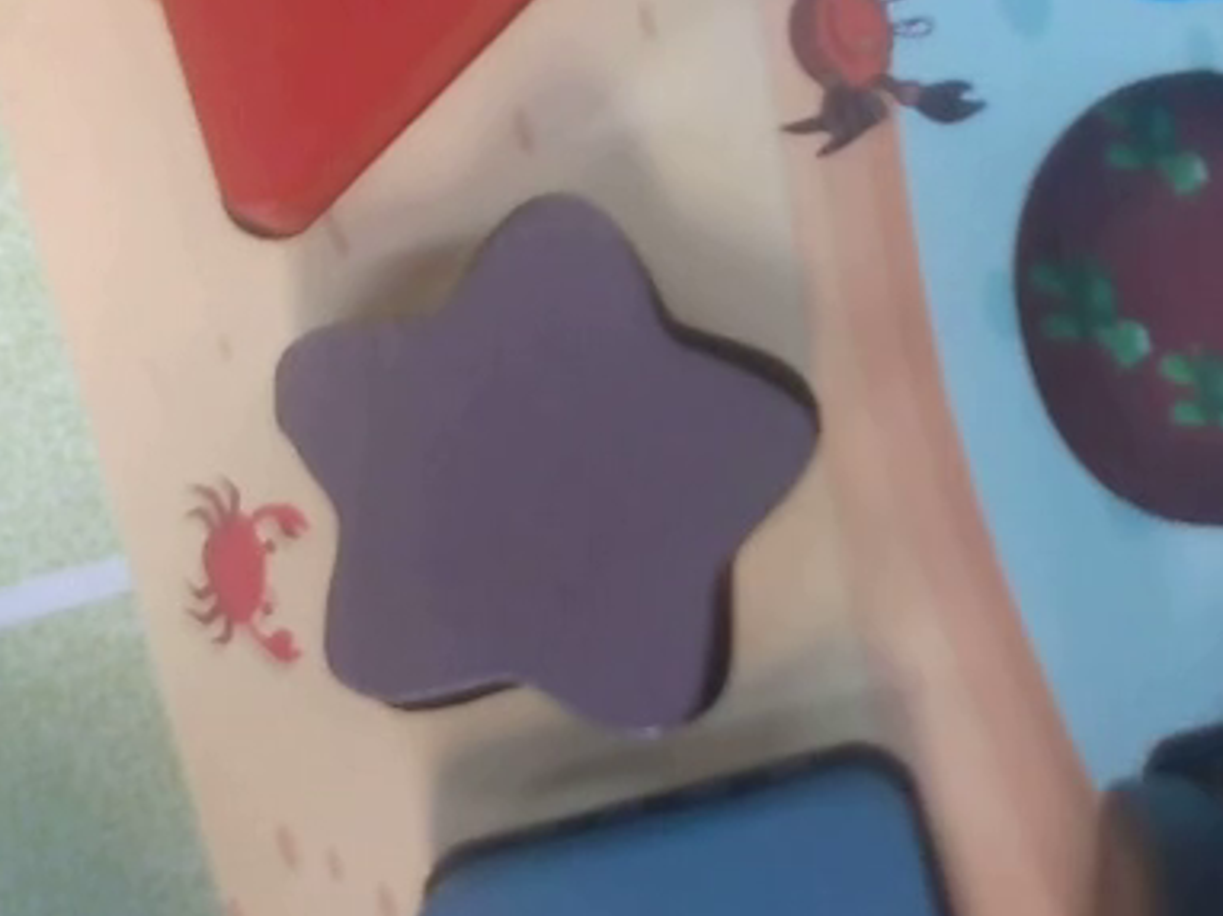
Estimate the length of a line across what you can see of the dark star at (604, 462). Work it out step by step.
Physical span ≈ 3.3 cm
Edge pixels: (283, 431), (796, 482)
Span in the image = √((796 − 283)² + (482 − 431)²) = 516 px
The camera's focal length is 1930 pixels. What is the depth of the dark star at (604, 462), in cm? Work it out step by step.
Distance = focal length × physical span / span in the image = 1930 × 3.3 / 516 = 12.3 cm
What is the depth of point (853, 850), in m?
0.12
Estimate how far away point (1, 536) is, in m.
0.13
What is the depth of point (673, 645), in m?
0.12
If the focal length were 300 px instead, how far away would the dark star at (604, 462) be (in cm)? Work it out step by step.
Distance = focal length × physical span / span in the image = 300 × 3.3 / 516 = 1.9 cm
